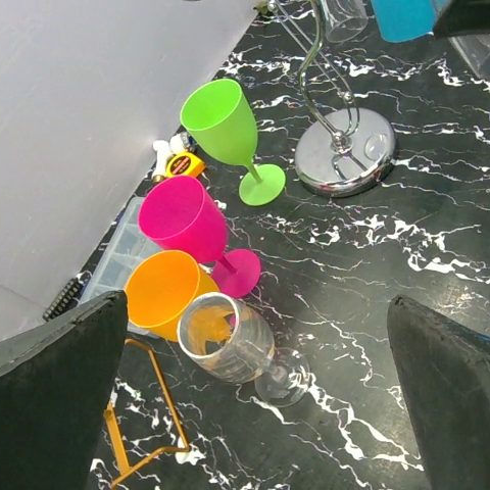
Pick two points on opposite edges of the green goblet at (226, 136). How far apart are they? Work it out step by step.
Physical span ≈ 18.3 cm
Endpoints: (202, 87), (261, 204)
Span in pixels = sqrt((261 - 202)^2 + (204 - 87)^2) = 131 px
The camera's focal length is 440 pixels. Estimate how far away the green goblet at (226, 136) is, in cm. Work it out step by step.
Depth = focal length * physical span / span in pixels = 440 * 18.3 / 131 = 61.5 cm
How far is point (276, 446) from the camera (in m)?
0.475
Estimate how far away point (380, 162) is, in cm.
58.0
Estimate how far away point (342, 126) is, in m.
0.629
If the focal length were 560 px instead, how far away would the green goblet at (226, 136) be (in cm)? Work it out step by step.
Depth = focal length * physical span / span in pixels = 560 * 18.3 / 131 = 78.2 cm
